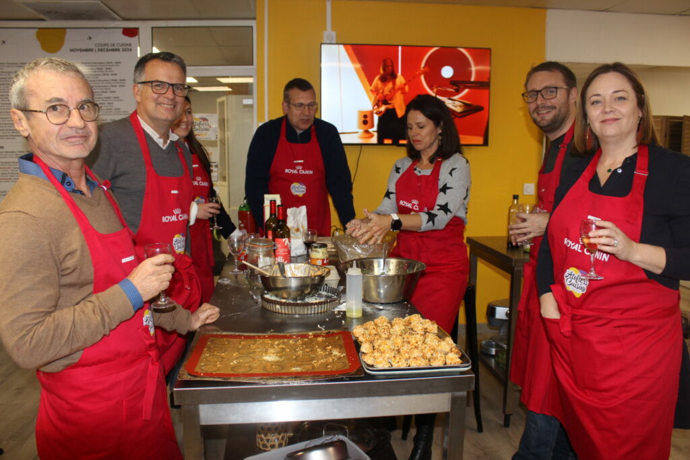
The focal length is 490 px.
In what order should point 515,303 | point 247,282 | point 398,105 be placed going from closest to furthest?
point 247,282, point 515,303, point 398,105

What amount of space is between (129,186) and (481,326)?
3711 millimetres

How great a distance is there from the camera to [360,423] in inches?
82.4

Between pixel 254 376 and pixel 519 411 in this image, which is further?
pixel 519 411

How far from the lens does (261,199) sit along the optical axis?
3633 millimetres

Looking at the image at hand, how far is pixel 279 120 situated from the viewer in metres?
3.68

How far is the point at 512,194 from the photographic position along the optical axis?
15.5 ft

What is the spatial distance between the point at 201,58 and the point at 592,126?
3.98m

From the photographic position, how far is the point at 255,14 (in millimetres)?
4496

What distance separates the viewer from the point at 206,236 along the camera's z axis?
3.05 metres

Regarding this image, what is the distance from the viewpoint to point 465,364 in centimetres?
133

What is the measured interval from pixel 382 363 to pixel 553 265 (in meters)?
0.99

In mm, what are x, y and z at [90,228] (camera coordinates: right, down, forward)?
(-718, -4, 1383)

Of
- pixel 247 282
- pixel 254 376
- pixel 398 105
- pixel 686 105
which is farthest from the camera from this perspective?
pixel 686 105

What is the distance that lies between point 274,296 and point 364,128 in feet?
9.21

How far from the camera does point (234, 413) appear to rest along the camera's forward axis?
1.25 metres

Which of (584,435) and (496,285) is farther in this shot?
(496,285)

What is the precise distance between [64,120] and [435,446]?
2474 mm

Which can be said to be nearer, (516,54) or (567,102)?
(567,102)

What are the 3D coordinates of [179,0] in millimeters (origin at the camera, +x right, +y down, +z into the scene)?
(-1365, -1897, 4043)

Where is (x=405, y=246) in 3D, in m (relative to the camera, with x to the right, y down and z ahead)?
(0.34, 0.09, 2.77)

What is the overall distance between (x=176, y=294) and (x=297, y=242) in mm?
844

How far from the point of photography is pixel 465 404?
1336mm
